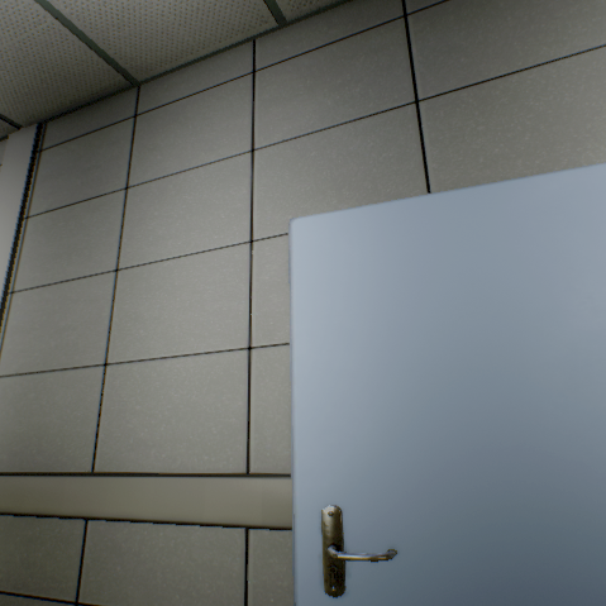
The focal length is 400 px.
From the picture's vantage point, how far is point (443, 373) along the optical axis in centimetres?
121

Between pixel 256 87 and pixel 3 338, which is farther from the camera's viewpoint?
pixel 3 338

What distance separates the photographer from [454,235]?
1.29m

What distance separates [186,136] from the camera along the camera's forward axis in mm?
2224

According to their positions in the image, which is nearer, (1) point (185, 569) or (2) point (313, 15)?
(1) point (185, 569)

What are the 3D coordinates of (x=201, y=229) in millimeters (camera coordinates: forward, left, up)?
(2020, 486, 366)

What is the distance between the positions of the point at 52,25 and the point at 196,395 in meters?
2.01

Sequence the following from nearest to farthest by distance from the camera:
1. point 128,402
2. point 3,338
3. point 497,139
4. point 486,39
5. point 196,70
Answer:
point 497,139, point 486,39, point 128,402, point 196,70, point 3,338

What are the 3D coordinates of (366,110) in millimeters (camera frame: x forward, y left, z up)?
(1754, -289, 868)

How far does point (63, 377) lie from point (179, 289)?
0.78 m

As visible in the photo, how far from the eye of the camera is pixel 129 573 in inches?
69.4

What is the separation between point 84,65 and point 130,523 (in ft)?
7.84

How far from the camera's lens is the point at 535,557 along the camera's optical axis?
40.5 inches

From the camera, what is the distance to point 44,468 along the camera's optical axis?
2.11m

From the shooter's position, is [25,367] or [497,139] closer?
[497,139]

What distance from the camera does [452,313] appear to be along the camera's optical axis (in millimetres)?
1236

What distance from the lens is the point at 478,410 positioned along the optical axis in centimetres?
115

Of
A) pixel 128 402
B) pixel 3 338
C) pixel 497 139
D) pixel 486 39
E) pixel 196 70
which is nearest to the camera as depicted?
pixel 497 139

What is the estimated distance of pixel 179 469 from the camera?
1769 millimetres

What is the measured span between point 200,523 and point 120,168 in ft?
6.24

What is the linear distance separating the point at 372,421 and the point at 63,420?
1636 millimetres

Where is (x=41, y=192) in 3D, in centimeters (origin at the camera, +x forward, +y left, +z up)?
(268, 163, 70)

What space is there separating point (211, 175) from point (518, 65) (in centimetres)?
147
